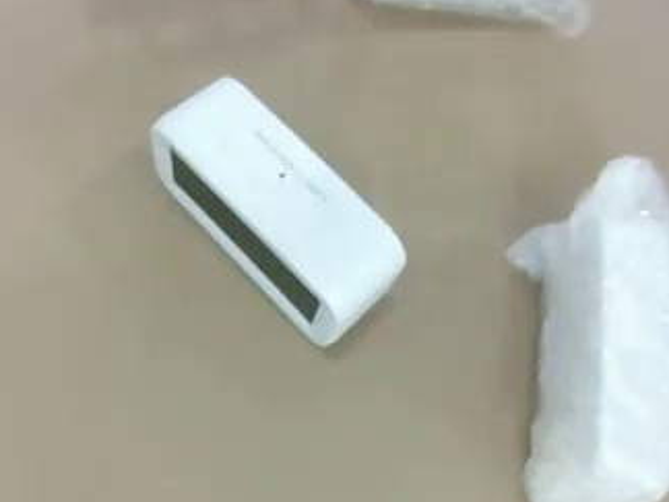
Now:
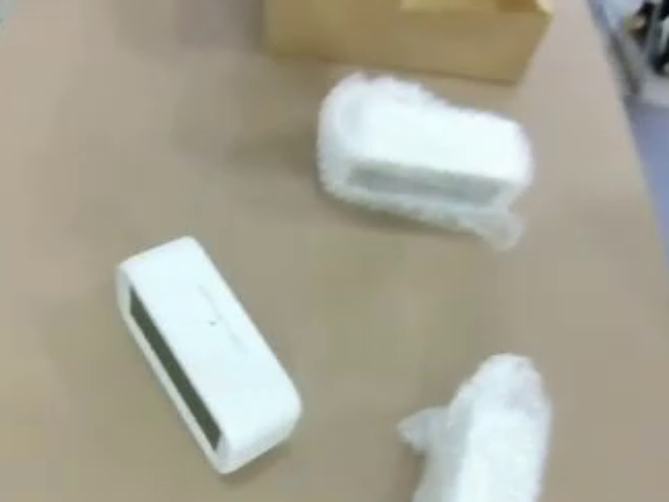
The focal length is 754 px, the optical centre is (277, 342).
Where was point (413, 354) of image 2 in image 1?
[503, 167]
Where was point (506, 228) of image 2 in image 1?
[572, 12]
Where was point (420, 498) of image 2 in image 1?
[550, 334]
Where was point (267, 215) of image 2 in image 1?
[303, 36]
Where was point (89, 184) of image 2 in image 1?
[89, 41]
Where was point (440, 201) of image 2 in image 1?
out of view
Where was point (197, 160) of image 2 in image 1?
out of view
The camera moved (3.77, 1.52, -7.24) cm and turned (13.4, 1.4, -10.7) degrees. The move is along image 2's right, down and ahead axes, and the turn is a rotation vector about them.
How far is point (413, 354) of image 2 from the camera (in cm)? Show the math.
In image 1: (503, 167)
Lens distortion: too large to triangulate
Estimated depth ≈ 51.6 cm
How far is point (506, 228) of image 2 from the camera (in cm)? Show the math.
In image 1: (572, 12)
Lens distortion: too large to triangulate
Estimated depth ≈ 56.0 cm
